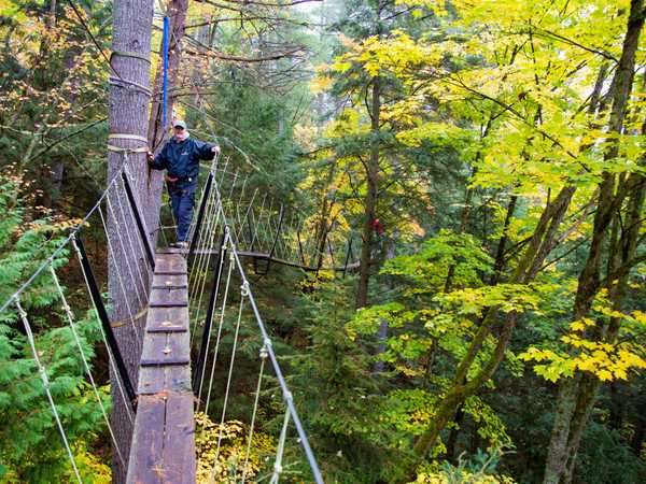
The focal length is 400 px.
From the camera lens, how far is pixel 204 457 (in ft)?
18.1

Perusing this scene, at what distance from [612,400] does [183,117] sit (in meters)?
13.0

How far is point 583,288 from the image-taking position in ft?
14.1

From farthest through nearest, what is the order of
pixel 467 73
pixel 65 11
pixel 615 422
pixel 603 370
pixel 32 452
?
pixel 615 422 > pixel 65 11 > pixel 467 73 > pixel 603 370 > pixel 32 452

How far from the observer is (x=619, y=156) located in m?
3.71

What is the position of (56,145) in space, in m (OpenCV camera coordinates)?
(-4.09, -1.48, 6.18)

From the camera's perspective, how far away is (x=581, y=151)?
13.2ft

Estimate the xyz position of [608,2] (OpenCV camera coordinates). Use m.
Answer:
(2.77, -2.32, 3.90)

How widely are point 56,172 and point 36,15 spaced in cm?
263

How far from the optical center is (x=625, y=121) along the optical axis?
431 centimetres

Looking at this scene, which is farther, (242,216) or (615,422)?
(615,422)

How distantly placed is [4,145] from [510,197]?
26.2 ft

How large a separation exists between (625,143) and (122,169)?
4060 mm

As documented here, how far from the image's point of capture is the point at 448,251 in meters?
6.07

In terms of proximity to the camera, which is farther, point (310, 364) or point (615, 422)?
point (615, 422)

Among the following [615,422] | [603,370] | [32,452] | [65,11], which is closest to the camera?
[32,452]

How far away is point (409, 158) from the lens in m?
7.28

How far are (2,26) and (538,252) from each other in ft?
27.7

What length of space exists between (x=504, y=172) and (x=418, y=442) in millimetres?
3603

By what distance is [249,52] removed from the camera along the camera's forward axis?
324 inches

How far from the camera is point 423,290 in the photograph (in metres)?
7.09

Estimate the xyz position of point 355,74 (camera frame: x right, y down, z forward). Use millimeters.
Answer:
(555, -2829, 6797)

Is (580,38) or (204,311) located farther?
(204,311)
